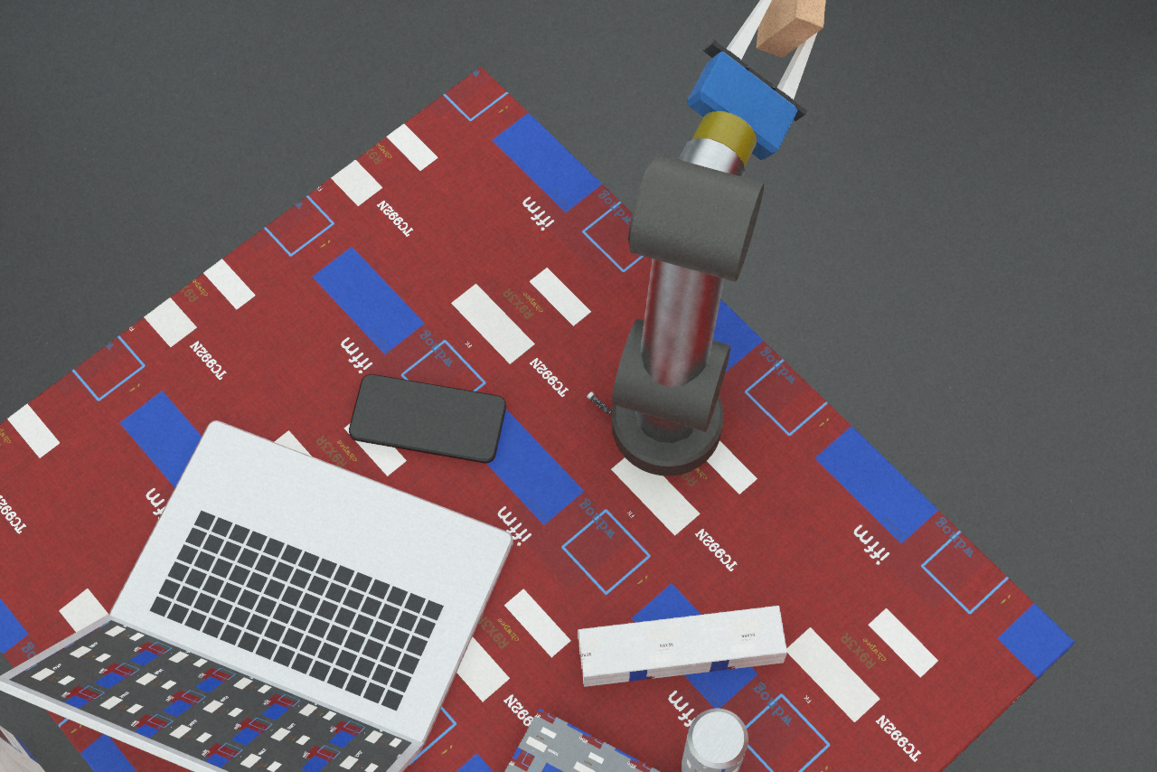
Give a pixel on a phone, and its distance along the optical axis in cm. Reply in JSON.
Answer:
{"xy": [427, 418], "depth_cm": 180.9}

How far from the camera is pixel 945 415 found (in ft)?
8.735

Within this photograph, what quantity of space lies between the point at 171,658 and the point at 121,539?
157mm

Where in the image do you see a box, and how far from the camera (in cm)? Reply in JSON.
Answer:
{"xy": [681, 645], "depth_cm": 168.1}

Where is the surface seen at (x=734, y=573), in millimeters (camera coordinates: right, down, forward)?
(153, 184, 1749)

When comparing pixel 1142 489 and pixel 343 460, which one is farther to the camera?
pixel 1142 489

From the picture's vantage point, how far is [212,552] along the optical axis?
5.742 feet

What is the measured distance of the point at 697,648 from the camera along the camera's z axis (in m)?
1.680

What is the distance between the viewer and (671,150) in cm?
284.9

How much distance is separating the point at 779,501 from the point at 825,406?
4.53 inches

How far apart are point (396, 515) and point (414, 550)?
0.041 metres

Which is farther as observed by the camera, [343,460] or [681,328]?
[343,460]

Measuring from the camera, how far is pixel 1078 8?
2951 millimetres

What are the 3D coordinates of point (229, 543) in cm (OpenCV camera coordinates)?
(-34.4, 15.5, 175.3)

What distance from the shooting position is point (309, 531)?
175.8 cm

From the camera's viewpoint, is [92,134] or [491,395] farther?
[92,134]

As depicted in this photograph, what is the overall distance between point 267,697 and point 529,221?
58.0 centimetres

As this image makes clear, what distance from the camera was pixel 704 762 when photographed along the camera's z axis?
1.544m

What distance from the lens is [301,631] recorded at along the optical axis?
1.718 m
